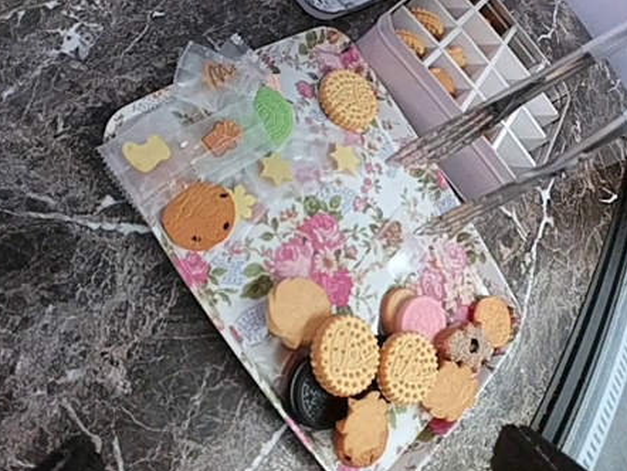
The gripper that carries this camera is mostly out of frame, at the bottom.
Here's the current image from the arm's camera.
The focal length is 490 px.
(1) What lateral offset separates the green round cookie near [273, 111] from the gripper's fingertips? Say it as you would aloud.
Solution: left by sixteen millimetres
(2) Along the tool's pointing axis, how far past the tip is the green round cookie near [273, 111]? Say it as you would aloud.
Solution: two hundred fifty-seven millimetres
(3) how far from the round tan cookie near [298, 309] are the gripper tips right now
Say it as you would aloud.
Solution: one hundred eighty-six millimetres
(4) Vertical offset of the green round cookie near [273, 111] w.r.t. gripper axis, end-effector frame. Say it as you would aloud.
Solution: up by fifteen millimetres
